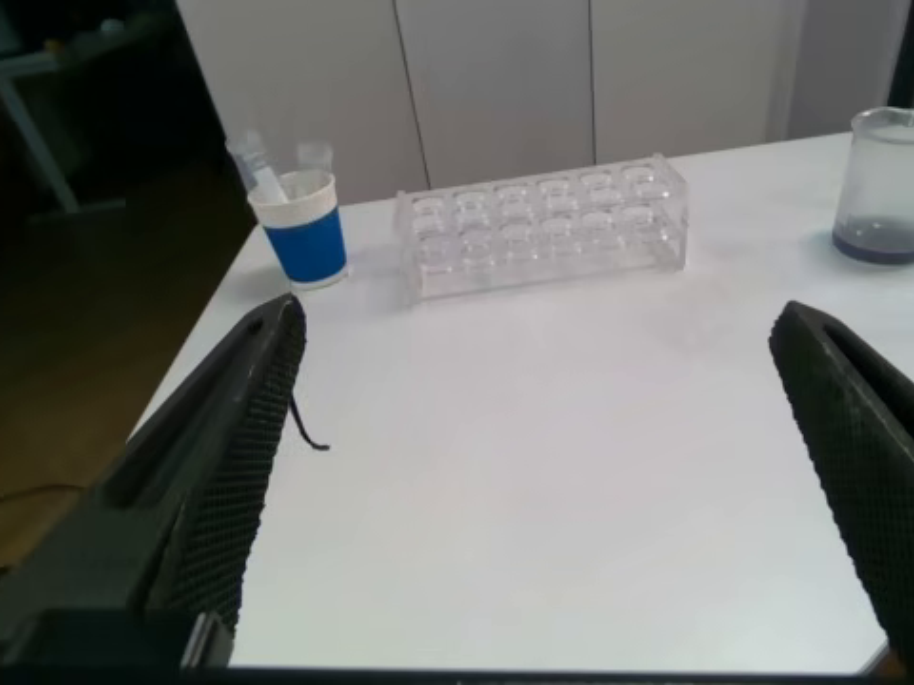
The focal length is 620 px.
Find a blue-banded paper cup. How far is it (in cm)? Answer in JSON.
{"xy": [298, 221], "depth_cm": 53.0}
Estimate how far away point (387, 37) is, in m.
1.25
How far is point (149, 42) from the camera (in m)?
3.15
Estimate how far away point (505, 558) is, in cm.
31.9
